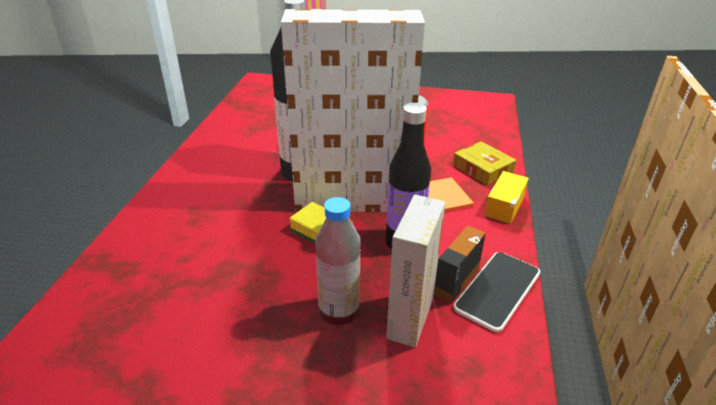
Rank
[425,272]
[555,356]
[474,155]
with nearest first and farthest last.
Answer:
[425,272], [474,155], [555,356]

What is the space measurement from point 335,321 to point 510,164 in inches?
18.95

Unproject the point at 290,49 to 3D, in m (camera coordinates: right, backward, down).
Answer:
(-0.093, -0.731, -0.212)

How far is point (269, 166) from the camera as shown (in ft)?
3.321

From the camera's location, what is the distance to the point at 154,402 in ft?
1.969

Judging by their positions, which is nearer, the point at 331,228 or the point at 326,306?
the point at 331,228

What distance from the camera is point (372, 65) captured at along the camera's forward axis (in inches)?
29.36

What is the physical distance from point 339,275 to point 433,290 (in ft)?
0.490

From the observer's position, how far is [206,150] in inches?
41.69

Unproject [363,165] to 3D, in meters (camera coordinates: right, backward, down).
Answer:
(0.009, -0.843, -0.059)

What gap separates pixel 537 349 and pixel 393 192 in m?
0.281

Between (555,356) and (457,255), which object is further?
(555,356)

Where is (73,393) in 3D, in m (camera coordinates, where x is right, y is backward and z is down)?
(-0.329, -0.609, 0.221)

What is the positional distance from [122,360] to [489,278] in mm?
497

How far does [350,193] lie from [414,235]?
1.014 ft

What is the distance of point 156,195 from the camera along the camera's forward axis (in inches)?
36.67

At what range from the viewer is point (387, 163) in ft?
2.759

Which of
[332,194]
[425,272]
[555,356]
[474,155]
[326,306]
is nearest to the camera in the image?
[425,272]

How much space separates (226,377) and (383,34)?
48.7cm

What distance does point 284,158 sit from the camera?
37.49 inches

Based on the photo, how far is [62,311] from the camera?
71.0 cm

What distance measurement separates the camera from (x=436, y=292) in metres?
0.733
